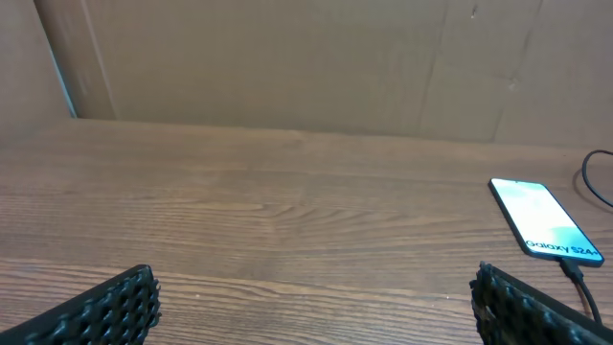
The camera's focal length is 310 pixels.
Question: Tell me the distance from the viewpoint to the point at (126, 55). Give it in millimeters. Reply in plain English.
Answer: In this image, the depth of the point at (126, 55) is roughly 604 mm.

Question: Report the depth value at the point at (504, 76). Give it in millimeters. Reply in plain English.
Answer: Judging by eye, the point at (504, 76) is 547 mm from the camera.

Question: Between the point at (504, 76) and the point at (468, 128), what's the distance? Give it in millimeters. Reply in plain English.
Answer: From the point at (504, 76) to the point at (468, 128) it is 108 mm.

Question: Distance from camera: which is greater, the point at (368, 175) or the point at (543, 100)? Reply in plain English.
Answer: When the point at (368, 175) and the point at (543, 100) are compared by camera distance, the farther is the point at (543, 100).

